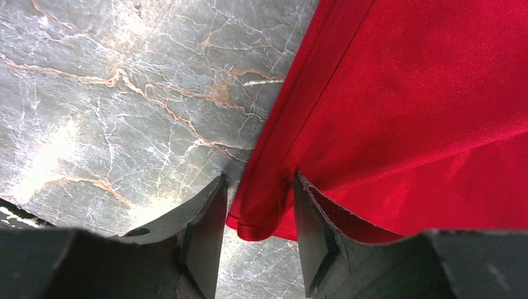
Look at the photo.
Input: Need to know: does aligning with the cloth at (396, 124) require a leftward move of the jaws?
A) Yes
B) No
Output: B)
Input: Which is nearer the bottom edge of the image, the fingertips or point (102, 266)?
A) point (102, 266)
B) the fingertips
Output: A)
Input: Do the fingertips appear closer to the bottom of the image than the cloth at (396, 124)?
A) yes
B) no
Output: A)
